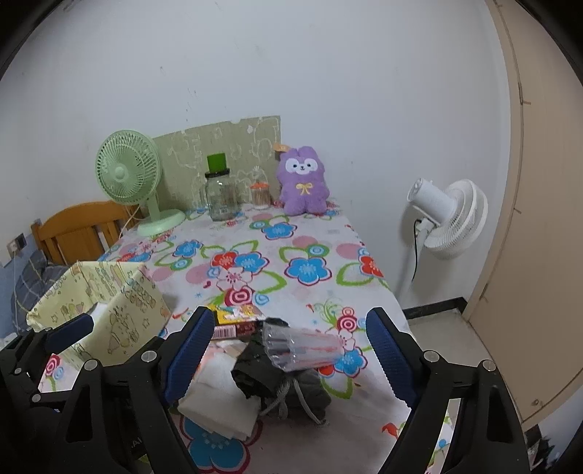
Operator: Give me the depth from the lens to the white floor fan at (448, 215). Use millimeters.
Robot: 574
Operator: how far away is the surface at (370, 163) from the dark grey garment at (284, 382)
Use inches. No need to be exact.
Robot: 28
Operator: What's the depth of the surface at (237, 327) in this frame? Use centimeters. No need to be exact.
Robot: 24
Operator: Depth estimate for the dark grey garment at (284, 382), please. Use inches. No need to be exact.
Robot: 7
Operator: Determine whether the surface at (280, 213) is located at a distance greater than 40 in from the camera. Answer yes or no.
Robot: no
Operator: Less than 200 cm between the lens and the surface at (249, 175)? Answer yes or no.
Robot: yes
